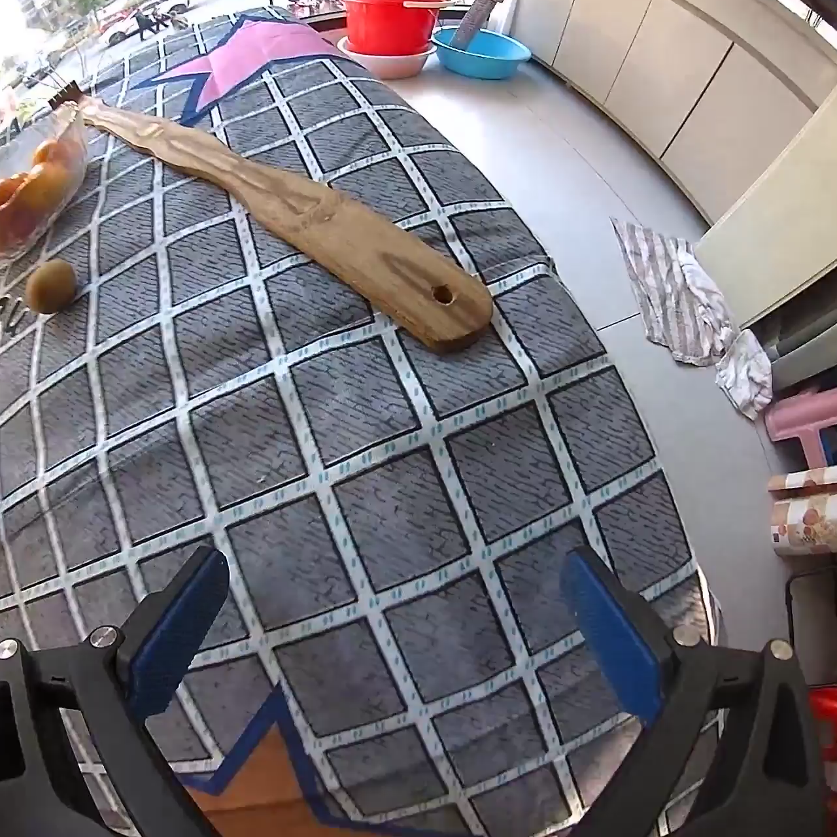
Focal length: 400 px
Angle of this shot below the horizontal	74 degrees
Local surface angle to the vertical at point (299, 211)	84 degrees
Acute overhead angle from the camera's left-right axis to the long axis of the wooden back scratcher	40 degrees
